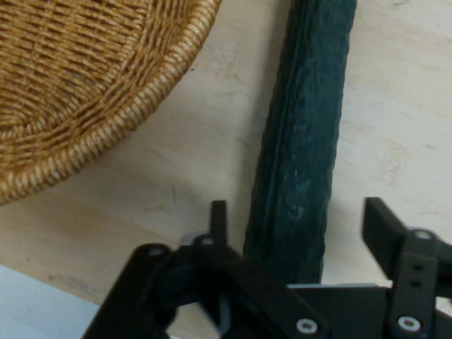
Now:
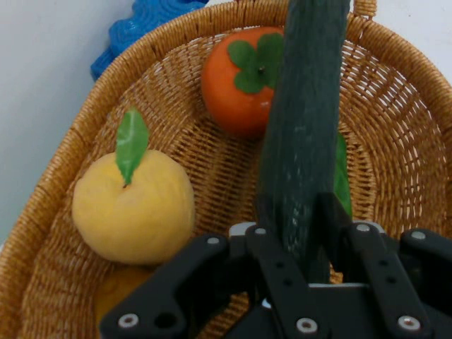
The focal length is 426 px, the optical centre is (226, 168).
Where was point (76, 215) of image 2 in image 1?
out of view
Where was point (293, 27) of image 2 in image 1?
out of view
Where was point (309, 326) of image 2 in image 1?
on the gripper
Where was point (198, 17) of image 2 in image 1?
out of view
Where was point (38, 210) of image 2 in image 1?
out of view
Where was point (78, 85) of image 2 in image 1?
out of view
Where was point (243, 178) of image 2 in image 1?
out of view
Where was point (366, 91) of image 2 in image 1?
out of view
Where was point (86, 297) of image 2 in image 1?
out of view
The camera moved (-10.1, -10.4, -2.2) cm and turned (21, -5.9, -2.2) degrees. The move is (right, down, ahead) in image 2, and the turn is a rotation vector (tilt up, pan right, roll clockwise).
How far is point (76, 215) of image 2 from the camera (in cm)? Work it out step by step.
Match in image 1: out of view, so can't triangulate
Depth ≈ 26.6 cm
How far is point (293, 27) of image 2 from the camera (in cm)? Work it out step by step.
Match in image 1: out of view, so can't triangulate
Depth ≈ 21.1 cm
